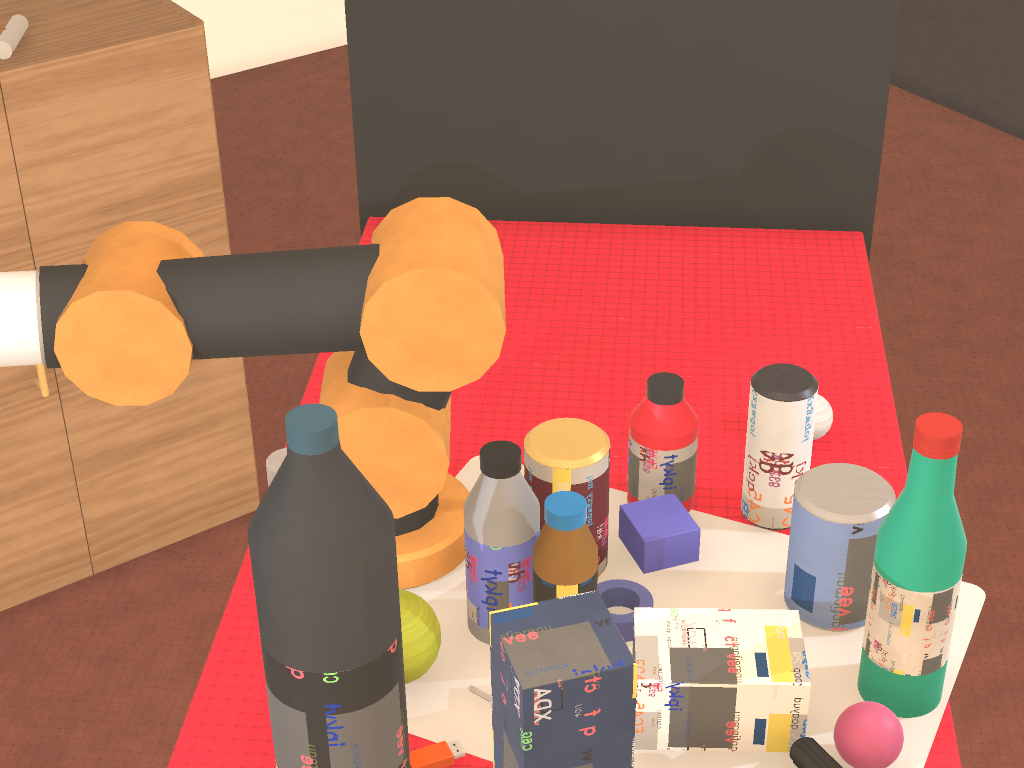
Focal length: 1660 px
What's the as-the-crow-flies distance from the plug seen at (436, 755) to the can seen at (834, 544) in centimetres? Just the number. 33
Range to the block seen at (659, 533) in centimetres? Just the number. 131
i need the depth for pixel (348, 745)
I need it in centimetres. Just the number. 103
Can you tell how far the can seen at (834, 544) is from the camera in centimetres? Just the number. 121
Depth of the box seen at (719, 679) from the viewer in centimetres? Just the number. 112
